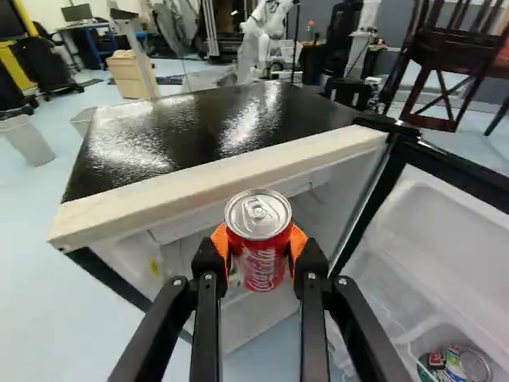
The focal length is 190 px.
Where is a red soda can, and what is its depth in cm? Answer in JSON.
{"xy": [258, 212], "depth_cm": 16.2}
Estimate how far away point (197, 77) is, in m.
3.634
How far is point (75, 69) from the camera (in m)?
5.047
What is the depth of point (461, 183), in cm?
24.2
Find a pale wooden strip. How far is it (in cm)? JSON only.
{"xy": [128, 208], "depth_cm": 19.1}
